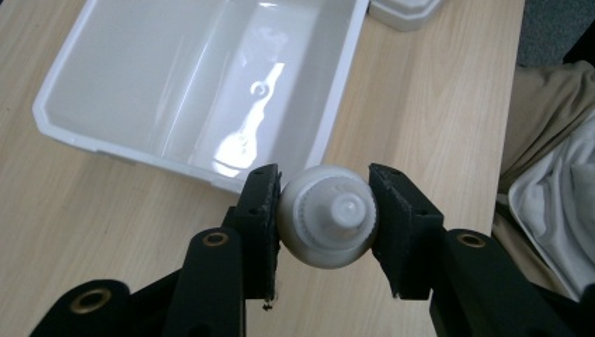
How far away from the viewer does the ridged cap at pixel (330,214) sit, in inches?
3.1

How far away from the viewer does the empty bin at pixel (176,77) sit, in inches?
12.5

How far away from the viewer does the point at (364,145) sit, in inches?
11.7

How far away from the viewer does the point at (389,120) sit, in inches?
11.9

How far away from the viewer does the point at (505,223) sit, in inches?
14.0

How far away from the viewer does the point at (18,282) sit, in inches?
11.4

